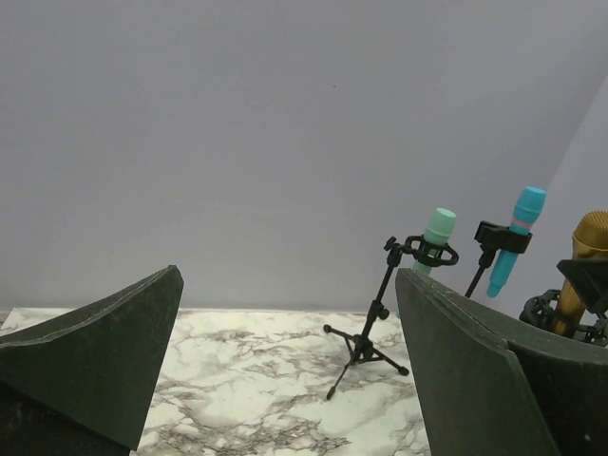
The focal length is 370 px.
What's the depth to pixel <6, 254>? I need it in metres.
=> 0.633 m.
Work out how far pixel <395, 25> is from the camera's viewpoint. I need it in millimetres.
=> 650 mm.
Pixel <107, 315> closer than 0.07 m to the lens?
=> no
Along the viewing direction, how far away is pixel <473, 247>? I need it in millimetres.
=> Approximately 962 mm.
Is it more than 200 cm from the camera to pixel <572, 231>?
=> no
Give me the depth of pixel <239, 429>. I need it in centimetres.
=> Maybe 56.0 cm.
